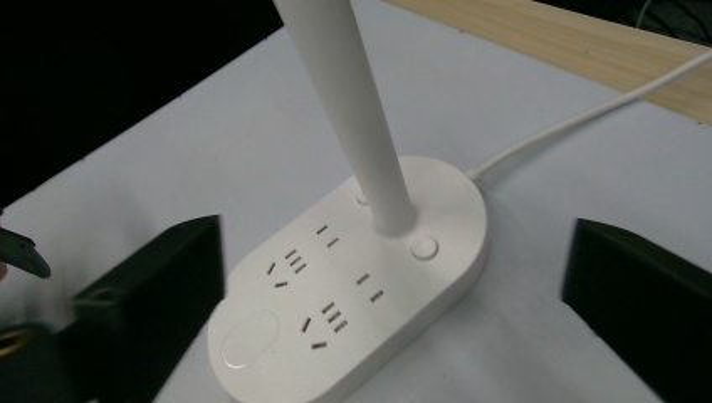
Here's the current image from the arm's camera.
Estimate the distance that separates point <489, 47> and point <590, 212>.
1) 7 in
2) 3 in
1
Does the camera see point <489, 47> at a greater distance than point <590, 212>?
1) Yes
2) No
1
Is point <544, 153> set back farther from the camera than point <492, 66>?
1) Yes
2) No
2
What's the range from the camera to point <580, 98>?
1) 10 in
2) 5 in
1
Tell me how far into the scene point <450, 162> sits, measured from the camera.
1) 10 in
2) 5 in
1
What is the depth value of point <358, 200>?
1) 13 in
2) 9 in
2
